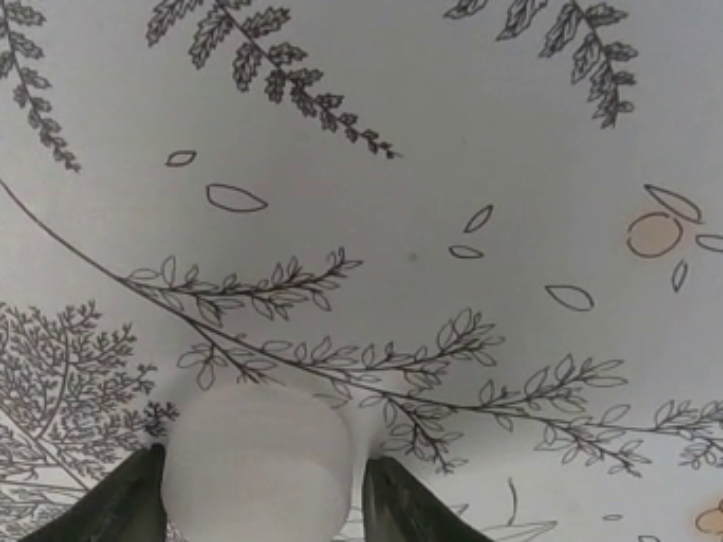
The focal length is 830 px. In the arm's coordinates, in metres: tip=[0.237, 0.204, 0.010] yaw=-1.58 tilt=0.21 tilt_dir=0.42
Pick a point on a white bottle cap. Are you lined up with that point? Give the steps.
White bottle cap: at (261, 468)
Going straight down, the gripper lands at: (262, 469)
Error right in the picture ~ 0.000 m
Error up in the picture ~ 0.010 m
Picture right, in the arm's axes = (cos(yaw), sin(yaw)) = (cos(-1.58), sin(-1.58)) = (-0.009, -1.000)
Picture up, in the arm's axes = (-sin(yaw), cos(yaw)) = (1.000, -0.009)
Move = error right * picture right + error up * picture up = 0.000 * (-0.009, -1.000) + 0.010 * (1.000, -0.009) = (0.010, 0.000) m
Target = tip + move = (0.237, 0.204) + (0.010, 0.000) = (0.247, 0.204) m
Distance to move = sqrt(0.010**2 + 0.000**2) = 0.010 m
Lined up (within 0.02 m)? 0.010 < 0.02, so yes
